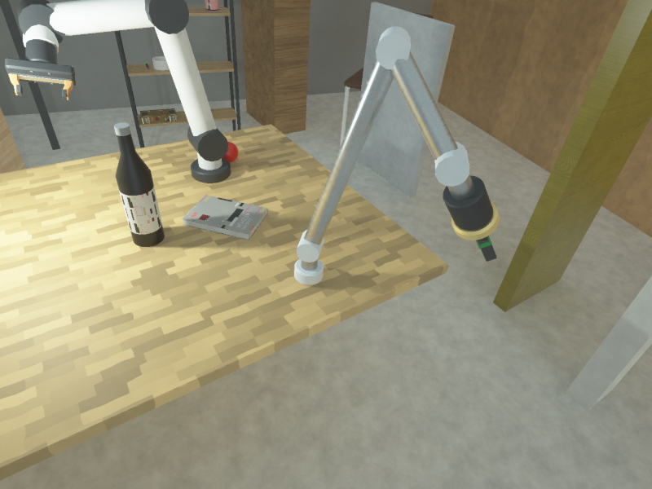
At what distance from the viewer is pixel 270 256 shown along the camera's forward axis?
1.06 meters

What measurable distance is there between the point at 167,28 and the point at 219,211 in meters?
0.46

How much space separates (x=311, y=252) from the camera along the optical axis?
925mm

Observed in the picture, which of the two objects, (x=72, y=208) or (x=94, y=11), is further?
(x=72, y=208)

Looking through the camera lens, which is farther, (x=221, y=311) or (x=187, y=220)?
(x=187, y=220)

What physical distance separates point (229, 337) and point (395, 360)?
36.88 inches

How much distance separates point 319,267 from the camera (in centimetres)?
98.3

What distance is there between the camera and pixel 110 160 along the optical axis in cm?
138.1

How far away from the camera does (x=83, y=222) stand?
3.647 feet

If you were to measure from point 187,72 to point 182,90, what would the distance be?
0.05 metres

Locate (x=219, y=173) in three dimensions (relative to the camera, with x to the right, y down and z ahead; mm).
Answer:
(-327, -220, 1299)

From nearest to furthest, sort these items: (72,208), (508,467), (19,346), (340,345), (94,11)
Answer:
1. (19,346)
2. (94,11)
3. (72,208)
4. (508,467)
5. (340,345)

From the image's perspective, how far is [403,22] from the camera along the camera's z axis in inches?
87.28

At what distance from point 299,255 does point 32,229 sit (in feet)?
2.32

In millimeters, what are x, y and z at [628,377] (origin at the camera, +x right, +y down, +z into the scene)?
(1173, 516, 1635)

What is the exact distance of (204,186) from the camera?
1.29m

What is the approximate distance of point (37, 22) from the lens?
3.272 ft
